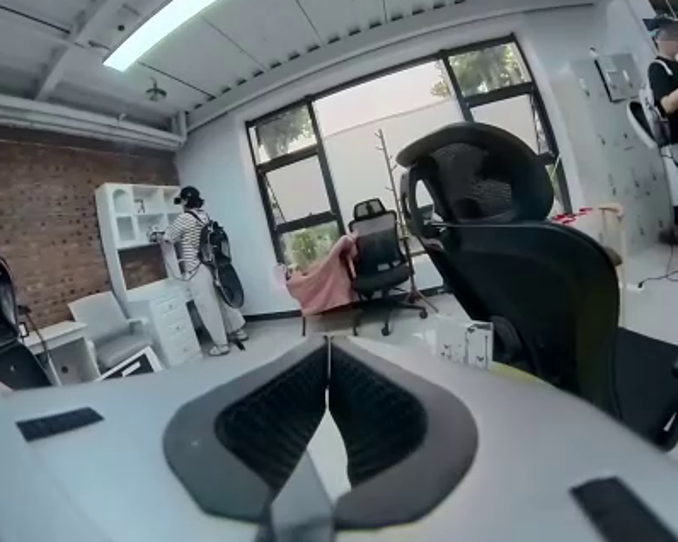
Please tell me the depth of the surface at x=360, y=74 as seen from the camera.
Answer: 2439 mm
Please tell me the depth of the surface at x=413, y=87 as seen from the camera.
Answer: 2424 mm
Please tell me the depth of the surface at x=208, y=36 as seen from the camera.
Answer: 1548 mm
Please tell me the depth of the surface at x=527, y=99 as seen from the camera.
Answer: 2140 mm
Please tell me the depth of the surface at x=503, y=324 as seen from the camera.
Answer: 582 mm
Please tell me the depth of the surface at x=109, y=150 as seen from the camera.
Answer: 2147 mm
